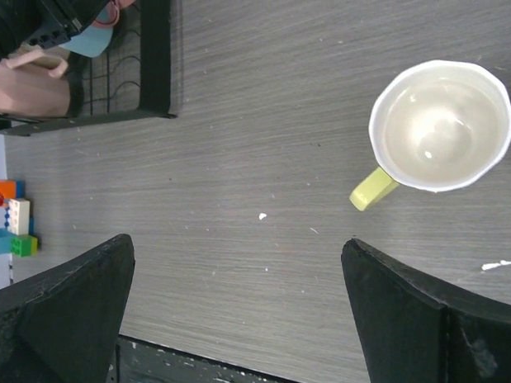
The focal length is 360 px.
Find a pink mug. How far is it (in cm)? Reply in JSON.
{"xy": [23, 88], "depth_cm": 49.6}
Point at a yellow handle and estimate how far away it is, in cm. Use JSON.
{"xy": [378, 185], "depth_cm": 25.8}
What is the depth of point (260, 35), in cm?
41.1
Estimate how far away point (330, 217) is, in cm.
38.0
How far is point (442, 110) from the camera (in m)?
0.305
